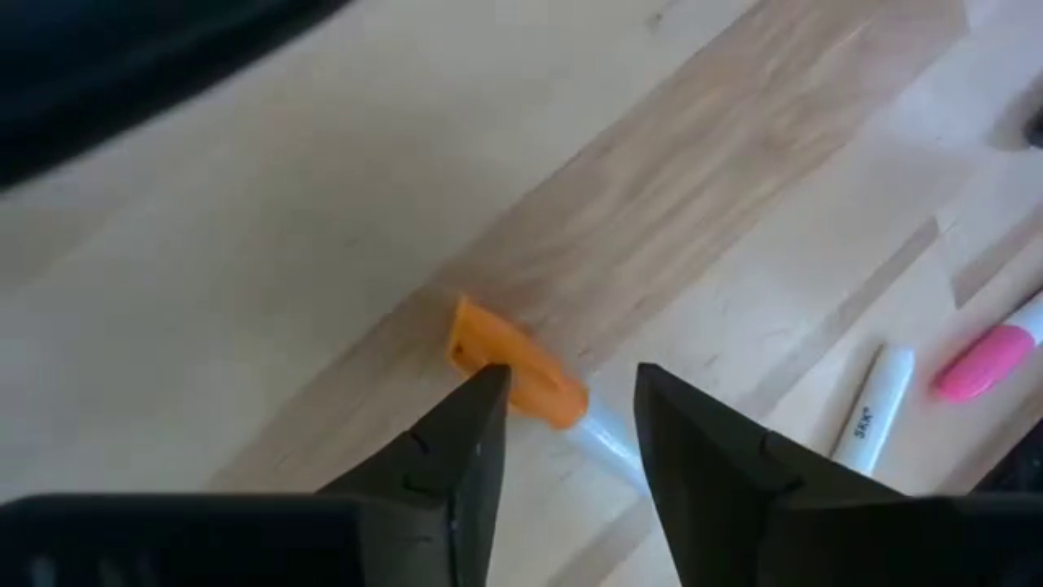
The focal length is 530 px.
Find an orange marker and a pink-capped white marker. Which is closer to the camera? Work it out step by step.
Orange marker: at (551, 398), depth ≈ 11.9 cm
Pink-capped white marker: at (1012, 339), depth ≈ 18.3 cm
Compare the depths: 11.9 < 18.3
Closer to the camera: orange marker
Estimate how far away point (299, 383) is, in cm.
10.3
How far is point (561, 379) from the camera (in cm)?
12.0
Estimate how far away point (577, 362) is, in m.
0.127
